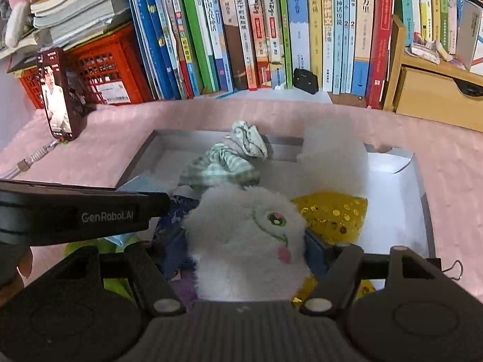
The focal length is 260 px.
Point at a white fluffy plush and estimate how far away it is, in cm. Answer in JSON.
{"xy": [245, 238], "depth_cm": 12.1}
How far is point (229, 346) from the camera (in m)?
0.043
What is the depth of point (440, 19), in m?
0.243
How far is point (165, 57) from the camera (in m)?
0.352
